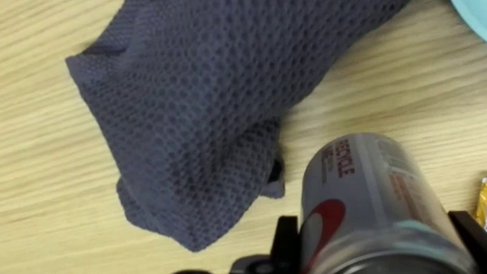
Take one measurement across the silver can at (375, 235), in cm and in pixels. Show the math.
Real span ≈ 4.7 cm
Opposite edges: (301, 238), (456, 232)
Span in pixels = sqrt((456 - 301)^2 + (238 - 232)^2) = 155 px
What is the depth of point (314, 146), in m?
0.26
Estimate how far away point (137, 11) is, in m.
0.22
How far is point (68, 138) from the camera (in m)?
0.28
